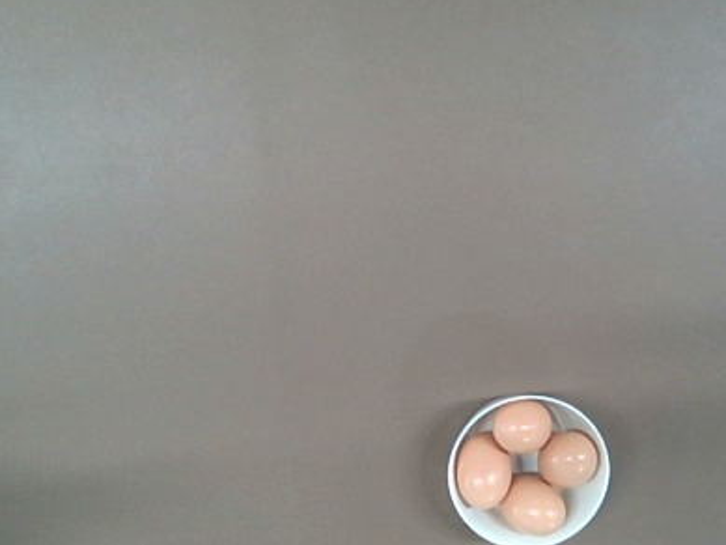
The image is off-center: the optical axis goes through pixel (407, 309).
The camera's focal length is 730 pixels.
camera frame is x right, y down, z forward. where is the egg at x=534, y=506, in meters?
0.092, 0.143, 0.521

